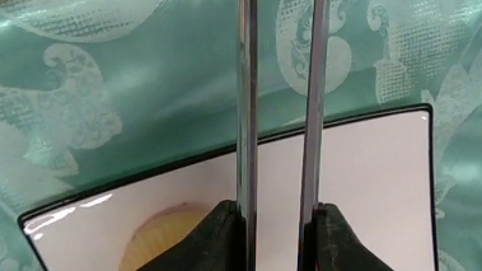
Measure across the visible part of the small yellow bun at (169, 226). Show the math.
Physical span ~ 4.6 cm
Opposite edges: (122, 258), (199, 207)
Span in pixels = sqrt((199 - 122)**2 + (258 - 207)**2) = 92 px
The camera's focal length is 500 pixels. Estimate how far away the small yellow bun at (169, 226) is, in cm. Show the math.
Depth = focal length * physical span / span in pixels = 500 * 4.6 / 92 = 25.0 cm
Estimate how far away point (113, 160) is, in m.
0.25
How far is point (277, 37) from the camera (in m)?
0.25
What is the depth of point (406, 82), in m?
0.28
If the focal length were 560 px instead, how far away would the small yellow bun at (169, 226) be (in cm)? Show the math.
Depth = focal length * physical span / span in pixels = 560 * 4.6 / 92 = 28.0 cm
